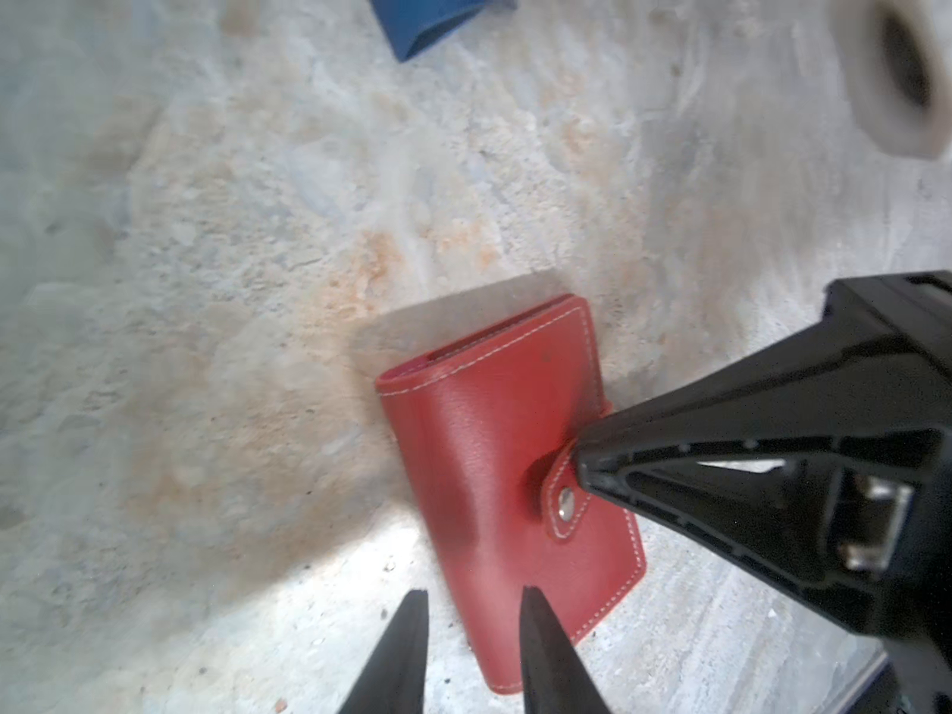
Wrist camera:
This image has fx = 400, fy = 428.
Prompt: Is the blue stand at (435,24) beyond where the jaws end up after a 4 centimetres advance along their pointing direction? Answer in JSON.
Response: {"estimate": true}

